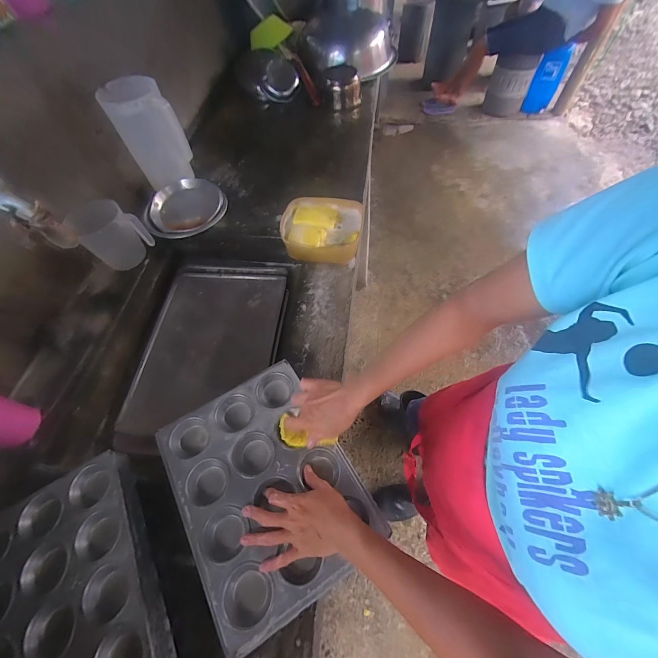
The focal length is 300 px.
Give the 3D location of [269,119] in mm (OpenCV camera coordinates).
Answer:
(-238, -833, 1195)

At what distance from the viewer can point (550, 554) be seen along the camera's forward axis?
202 millimetres

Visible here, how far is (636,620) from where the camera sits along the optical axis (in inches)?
6.25

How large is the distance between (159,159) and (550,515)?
1135 mm

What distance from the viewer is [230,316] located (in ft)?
2.684

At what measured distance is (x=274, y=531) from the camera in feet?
1.367

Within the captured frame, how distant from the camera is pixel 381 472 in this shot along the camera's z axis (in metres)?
1.201

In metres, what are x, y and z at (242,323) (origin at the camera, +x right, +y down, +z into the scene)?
(-0.231, -0.016, 0.806)

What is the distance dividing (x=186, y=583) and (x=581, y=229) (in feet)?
2.191

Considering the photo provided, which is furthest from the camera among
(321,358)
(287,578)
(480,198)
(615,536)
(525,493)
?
(480,198)

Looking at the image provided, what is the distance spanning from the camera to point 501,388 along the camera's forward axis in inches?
10.54

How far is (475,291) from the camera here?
0.362m

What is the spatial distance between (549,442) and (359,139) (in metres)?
1.161

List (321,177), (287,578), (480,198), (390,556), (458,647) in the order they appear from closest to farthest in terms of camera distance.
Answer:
(458,647)
(390,556)
(287,578)
(321,177)
(480,198)

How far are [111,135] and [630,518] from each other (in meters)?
1.215

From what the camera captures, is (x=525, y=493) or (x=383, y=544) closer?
(x=525, y=493)

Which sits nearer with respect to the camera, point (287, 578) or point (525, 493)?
point (525, 493)

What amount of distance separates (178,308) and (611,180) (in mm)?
2772

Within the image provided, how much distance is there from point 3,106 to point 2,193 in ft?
1.195

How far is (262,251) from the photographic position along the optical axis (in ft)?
2.938

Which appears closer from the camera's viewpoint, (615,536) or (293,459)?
(615,536)

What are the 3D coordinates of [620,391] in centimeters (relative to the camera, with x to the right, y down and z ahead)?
(17.2, 3.7, 17.8)

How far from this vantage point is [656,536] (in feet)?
0.527
